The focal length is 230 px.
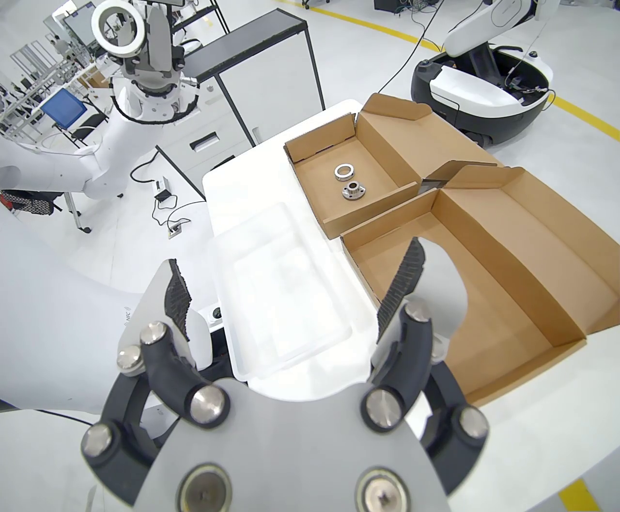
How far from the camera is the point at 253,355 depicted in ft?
1.48

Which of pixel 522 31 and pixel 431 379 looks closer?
pixel 431 379

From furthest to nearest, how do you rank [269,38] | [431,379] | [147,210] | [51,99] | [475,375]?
[51,99], [147,210], [269,38], [475,375], [431,379]

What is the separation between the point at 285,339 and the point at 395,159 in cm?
47.0

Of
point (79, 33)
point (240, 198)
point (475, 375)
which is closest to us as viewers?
point (475, 375)

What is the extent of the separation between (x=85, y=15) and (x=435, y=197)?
18.759 feet

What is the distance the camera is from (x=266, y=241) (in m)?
0.58

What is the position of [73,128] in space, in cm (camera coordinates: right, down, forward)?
(-286.9, -150.0, 276.4)

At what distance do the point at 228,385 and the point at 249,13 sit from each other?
5190 mm

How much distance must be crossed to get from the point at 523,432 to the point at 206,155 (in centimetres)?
129.2

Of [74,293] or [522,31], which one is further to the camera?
[522,31]

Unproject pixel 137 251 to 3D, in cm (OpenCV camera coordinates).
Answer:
(-133.6, 3.8, 188.0)

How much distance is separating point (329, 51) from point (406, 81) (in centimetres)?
126.3

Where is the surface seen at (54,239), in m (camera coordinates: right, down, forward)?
(-2.681, -0.077, 2.414)

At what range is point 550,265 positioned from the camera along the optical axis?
35.4cm

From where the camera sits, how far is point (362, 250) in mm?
495

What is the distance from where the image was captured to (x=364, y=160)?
2.062 feet

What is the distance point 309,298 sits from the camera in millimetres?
479

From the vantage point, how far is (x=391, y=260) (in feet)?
1.53

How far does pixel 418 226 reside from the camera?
486mm

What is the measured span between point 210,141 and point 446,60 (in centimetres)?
154.0

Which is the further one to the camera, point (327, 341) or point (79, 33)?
point (79, 33)

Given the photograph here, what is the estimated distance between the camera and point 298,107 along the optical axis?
102.3cm
